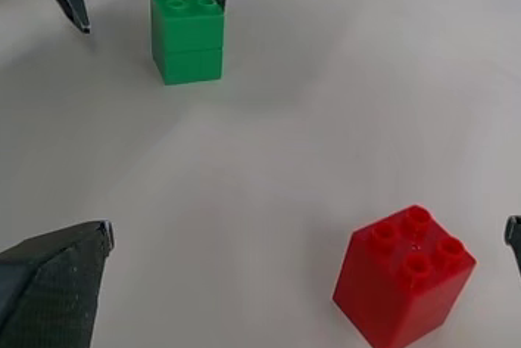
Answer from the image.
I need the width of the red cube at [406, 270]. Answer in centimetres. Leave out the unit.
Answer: 4.8
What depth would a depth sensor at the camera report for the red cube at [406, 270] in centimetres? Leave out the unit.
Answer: 18.5
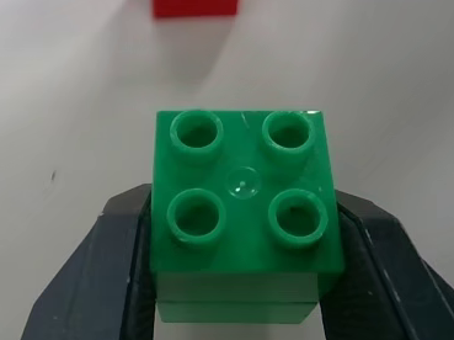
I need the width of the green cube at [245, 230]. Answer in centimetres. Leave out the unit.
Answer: 3.1
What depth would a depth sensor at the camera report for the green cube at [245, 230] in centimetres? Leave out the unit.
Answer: 8.0
